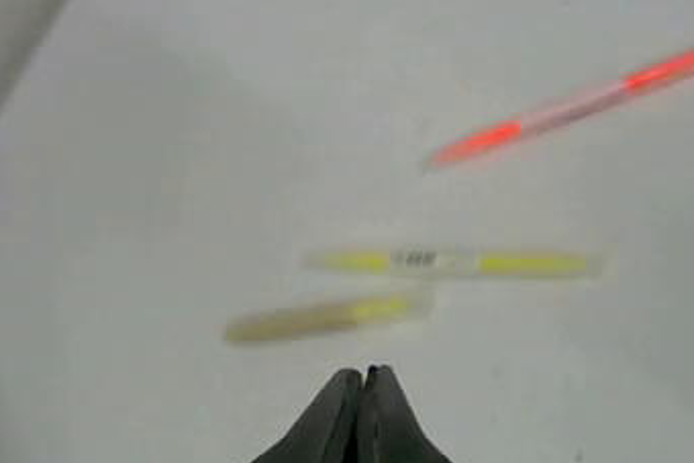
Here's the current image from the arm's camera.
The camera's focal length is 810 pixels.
Q1. Would a person facing the camera see the yellow pen at column 419, row 264 to the right of the orange pen at column 690, row 62?
A1. Yes.

Q2. With the camera held level facing north, which way from centre lies the orange pen at column 690, row 62, west or east?
A2. East.

Q3. Rotate this image 180 degrees: would the orange pen at column 690, row 62 then appear lower than the yellow pen at column 419, row 264?
A3. Yes.

